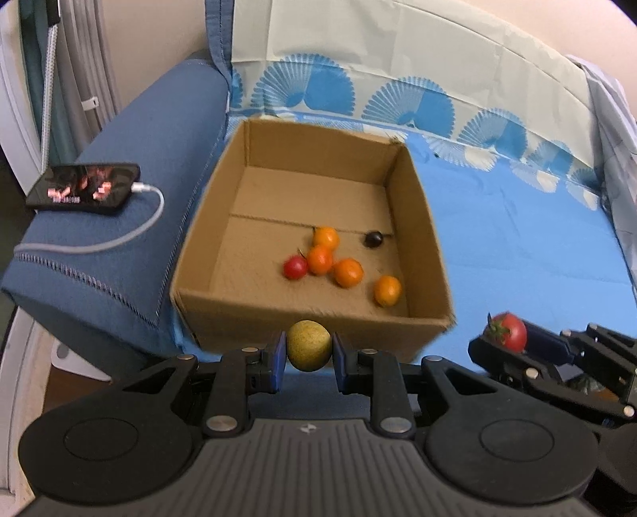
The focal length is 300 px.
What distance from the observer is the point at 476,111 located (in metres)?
0.679

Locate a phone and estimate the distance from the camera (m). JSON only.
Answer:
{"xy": [84, 188], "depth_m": 0.261}

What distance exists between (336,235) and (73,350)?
417mm

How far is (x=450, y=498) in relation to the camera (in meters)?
0.035

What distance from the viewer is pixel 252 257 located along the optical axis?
0.412 m

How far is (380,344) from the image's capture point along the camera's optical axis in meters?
0.307

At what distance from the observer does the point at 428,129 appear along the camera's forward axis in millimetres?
729

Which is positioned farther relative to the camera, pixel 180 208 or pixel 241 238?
pixel 241 238

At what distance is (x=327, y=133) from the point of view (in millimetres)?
464

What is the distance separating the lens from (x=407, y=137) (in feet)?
2.230

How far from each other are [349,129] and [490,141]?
469mm

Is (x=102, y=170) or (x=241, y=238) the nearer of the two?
(x=102, y=170)

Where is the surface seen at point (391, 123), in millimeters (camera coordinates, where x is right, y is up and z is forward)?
(218, 386, 719)

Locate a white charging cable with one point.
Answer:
(131,234)

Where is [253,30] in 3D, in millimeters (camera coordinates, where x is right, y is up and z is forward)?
(-137, 560, 531)

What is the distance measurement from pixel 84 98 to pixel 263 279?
29.38 inches

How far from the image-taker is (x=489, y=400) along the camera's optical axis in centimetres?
6.3

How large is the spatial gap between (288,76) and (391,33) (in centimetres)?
29.0

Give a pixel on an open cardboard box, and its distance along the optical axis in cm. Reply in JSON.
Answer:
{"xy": [422, 238], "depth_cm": 37.5}

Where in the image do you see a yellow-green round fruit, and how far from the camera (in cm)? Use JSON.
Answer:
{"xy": [308, 345], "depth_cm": 13.4}

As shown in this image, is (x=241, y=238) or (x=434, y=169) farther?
(x=434, y=169)
